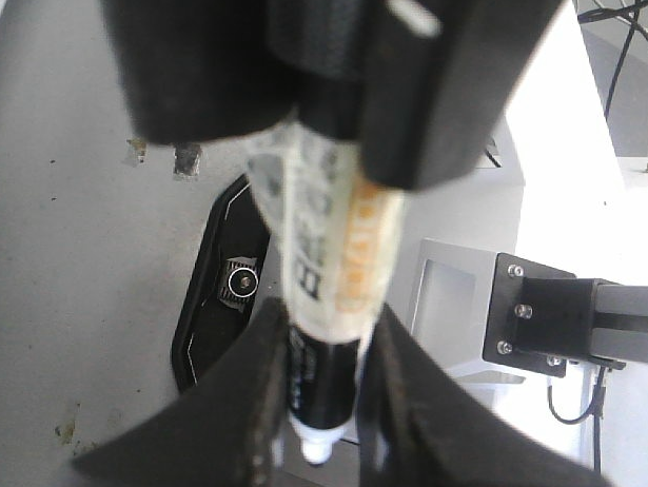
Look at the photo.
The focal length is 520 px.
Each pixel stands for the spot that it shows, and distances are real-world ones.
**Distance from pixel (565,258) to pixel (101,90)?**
About 89.5 centimeters

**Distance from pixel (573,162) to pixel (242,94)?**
About 49.1 centimeters

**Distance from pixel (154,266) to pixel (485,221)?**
About 70.9 centimeters

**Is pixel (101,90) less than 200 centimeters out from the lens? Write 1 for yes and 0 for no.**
1

